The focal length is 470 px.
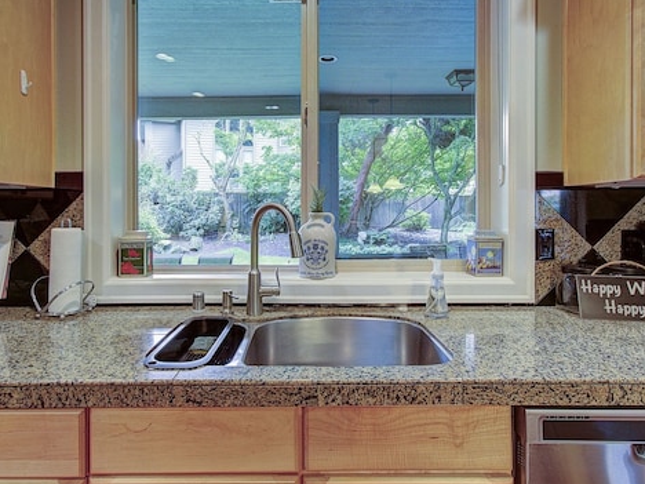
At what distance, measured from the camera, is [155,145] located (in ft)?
5.85

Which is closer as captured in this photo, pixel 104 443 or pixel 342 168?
pixel 104 443

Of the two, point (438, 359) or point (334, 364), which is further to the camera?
point (334, 364)

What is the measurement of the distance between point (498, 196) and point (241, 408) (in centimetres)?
116

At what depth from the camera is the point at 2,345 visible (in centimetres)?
117

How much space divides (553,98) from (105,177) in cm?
149

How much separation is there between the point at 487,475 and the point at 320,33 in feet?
4.97

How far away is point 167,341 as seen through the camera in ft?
3.91

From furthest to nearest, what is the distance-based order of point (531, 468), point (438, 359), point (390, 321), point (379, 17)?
1. point (379, 17)
2. point (390, 321)
3. point (438, 359)
4. point (531, 468)

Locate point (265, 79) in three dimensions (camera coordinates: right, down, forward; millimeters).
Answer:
(-211, -610, 1765)

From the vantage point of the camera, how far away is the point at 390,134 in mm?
1745

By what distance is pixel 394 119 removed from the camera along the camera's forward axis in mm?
1742

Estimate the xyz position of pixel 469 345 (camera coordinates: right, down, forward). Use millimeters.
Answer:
(355, 248, 1115)

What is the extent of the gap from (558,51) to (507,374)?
114 centimetres

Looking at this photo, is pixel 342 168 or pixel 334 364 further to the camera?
pixel 342 168

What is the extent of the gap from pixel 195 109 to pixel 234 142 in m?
0.20

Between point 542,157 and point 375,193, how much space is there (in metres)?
0.59

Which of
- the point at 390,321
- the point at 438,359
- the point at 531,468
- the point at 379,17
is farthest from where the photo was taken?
the point at 379,17

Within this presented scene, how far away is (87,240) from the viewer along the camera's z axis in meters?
1.57

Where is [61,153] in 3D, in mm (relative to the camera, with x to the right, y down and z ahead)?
(-847, -289, 1580)

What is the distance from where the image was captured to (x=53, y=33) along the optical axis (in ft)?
5.05

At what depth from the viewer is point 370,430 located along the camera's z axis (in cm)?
90

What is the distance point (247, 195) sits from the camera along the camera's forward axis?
5.83 feet
